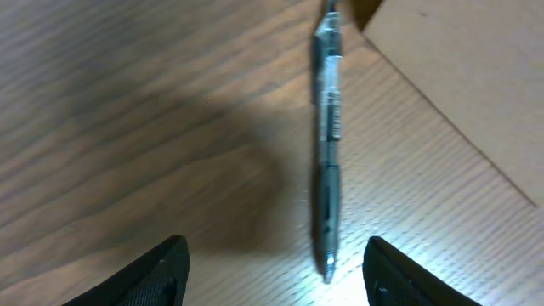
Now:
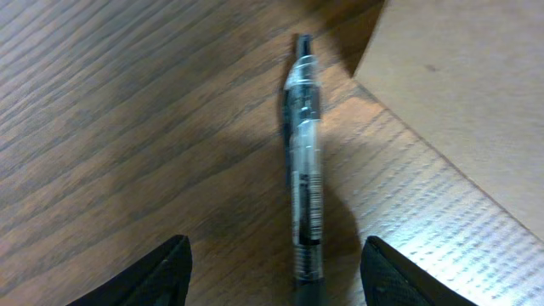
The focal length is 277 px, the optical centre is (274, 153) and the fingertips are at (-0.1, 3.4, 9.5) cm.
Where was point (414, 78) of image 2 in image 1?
[409, 24]
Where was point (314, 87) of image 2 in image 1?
[338, 34]
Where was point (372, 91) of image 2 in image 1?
[376, 42]
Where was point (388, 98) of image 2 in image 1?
[388, 45]
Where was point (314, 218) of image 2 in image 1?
[335, 122]
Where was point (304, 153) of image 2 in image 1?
[330, 79]
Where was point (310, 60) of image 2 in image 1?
[336, 16]
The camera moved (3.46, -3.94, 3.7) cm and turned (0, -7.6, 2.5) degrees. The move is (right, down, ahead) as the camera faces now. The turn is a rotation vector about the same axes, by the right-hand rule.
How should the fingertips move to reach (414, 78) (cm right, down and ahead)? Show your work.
Match in image 1: (409, 24)
Lens distortion: small
Without the rotation = (409, 24) rotated by (0, 7.6, -2.5) degrees = (451, 7)
Shift in y = 7 - 78 = -71 px
Pixels from centre = 7 - 153 = -146 px
Depth = (focal length × move down - pixels from centre × move ahead) / shift = (277 × (-3.94) - (-146) × 3.7) / (-71) = (-1091.38 - (-540.2)) / (-71) = -551.18 / (-71) = 7.8 cm
Right of the camera = (x - centre x) × depth / focal length = (414 - 274) × 7.8 / 277 = 3.9 cm
Down from the camera = (y - centre y) × depth / focal length = (78 - 153) × 7.8 / 277 = -2.1 cm
Offset = (right, down, depth) - fingertips = (3.9, -2.1, 7.8) - (-0.1, 3.4, 9.5) = (4.0, -5.5, -1.7) cm
Would the fingertips close on that exact spot? no
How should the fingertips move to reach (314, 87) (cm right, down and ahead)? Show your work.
Match in image 1: (338, 34)
Lens distortion: small
Without the rotation = (338, 34) rotated by (0, 7.6, -2.5) degrees = (373, 26)
Shift in y = 26 - 87 = -61 px
Pixels from centre = 26 - 153 = -127 px
Depth = (focal length × move down - pixels from centre × move ahead) / shift = (277 × (-3.94) - (-127) × 3.7) / (-61) = (-1091.38 - (-469.9)) / (-61) = -621.48 / (-61) = 10.2 cm
Right of the camera = (x - centre x) × depth / focal length = (314 - 274) × 10.2 / 277 = 1.5 cm
Down from the camera = (y - centre y) × depth / focal length = (87 - 153) × 10.2 / 277 = -2.4 cm
Offset = (right, down, depth) - fingertips = (1.5, -2.4, 10.2) - (-0.1, 3.4, 9.5) = (1.6, -5.8, 0.7) cm
Would the fingertips close on that exact spot? no
